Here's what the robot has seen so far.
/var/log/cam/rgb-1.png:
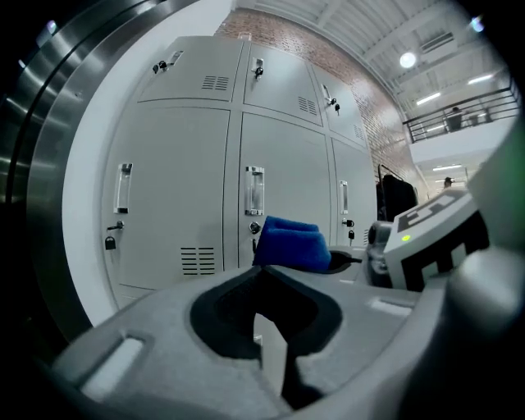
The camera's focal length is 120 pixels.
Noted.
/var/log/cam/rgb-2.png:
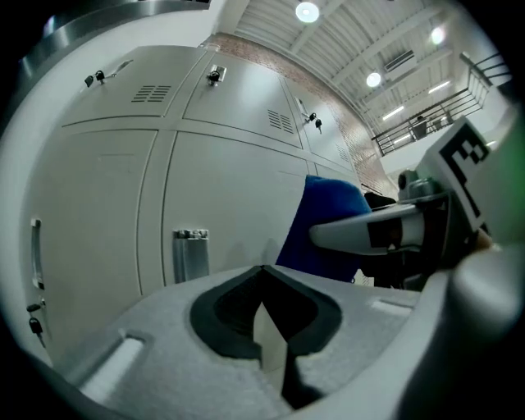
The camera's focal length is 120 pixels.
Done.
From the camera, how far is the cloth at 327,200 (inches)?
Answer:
4.5 inches
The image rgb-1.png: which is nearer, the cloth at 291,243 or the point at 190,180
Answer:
The cloth at 291,243
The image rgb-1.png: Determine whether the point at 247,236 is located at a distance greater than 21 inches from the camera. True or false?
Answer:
False
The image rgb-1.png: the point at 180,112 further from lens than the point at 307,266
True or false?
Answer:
True
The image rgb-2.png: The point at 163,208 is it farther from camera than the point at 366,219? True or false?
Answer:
True
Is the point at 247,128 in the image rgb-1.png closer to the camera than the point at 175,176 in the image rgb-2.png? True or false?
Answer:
False
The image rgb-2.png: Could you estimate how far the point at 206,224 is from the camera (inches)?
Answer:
5.9 inches
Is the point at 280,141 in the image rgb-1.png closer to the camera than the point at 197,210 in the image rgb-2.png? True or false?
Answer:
False
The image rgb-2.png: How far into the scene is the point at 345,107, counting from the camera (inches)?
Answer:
108.3 inches
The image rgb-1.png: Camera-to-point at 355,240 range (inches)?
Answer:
14.6 inches
